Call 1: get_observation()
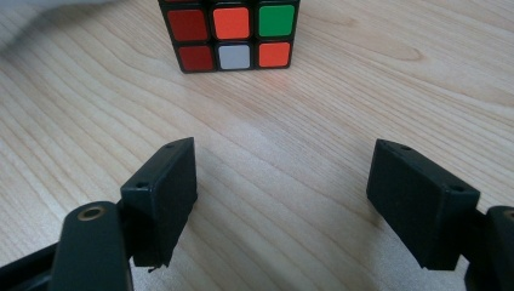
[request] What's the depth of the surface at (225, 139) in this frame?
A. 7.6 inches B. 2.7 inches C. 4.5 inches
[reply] C.
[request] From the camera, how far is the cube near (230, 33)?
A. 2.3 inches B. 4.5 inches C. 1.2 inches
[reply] B.
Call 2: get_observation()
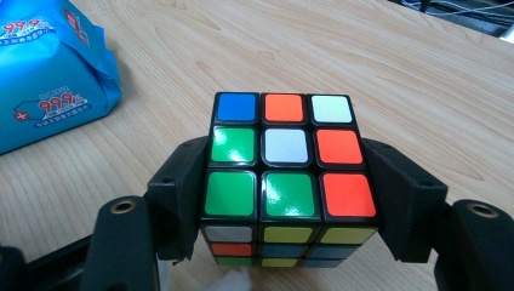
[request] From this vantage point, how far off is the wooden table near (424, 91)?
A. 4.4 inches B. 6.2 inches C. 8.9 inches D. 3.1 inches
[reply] C.
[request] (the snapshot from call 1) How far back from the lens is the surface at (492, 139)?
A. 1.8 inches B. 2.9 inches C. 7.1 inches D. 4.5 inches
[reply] D.
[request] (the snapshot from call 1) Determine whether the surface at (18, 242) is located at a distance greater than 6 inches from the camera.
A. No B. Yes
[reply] A.
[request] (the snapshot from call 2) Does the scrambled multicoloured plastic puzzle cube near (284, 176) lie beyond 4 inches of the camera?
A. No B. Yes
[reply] A.
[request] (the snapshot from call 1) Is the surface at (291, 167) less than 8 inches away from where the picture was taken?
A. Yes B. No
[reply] A.
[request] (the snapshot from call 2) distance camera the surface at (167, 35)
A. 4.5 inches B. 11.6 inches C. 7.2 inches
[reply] B.
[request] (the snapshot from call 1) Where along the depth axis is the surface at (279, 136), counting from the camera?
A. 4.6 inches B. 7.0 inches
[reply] A.
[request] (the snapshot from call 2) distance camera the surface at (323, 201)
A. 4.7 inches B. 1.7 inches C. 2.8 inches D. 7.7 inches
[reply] C.
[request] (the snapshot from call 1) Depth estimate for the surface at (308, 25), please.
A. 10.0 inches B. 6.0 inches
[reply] B.
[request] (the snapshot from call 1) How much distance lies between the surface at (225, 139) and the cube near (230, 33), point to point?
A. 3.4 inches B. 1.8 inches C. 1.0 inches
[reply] B.
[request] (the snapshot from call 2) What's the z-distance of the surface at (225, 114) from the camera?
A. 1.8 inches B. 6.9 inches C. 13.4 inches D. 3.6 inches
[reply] D.
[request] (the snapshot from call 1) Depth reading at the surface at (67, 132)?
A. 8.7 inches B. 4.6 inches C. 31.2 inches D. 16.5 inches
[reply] B.
